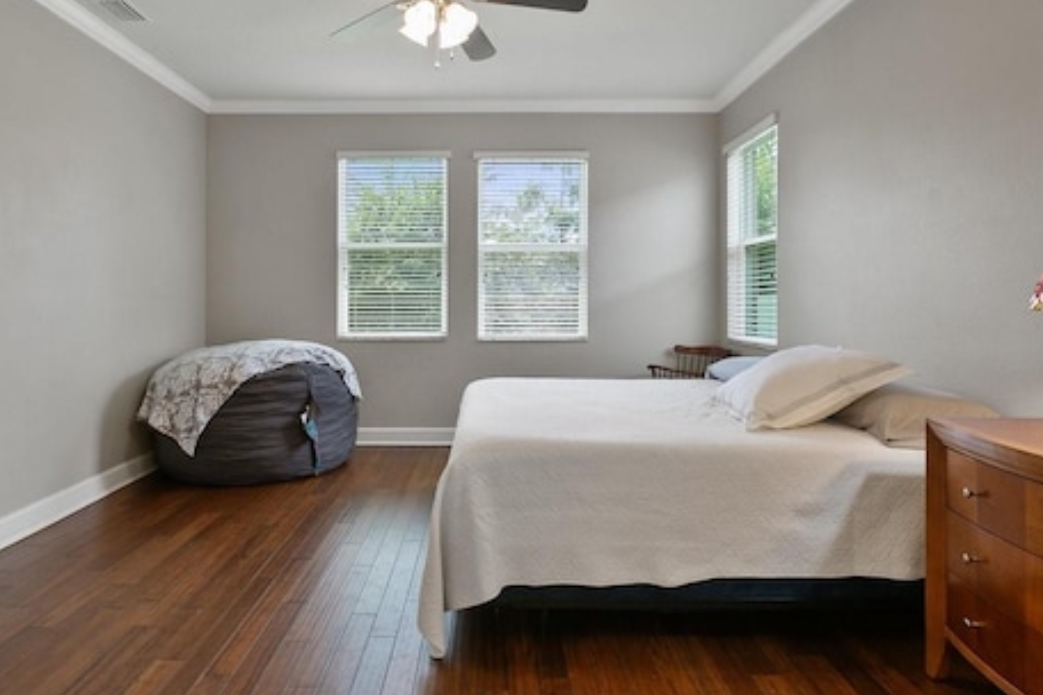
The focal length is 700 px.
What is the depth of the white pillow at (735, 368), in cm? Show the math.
Opposite edges: (706, 376), (765, 357)
Physical size ≈ 34.7 cm
Size in pixels = √((765 − 706)² + (376 − 357)²) = 62 px
Depth = focal length × physical size ÷ size in pixels = 700 × 34.7 ÷ 62 = 391.8 cm
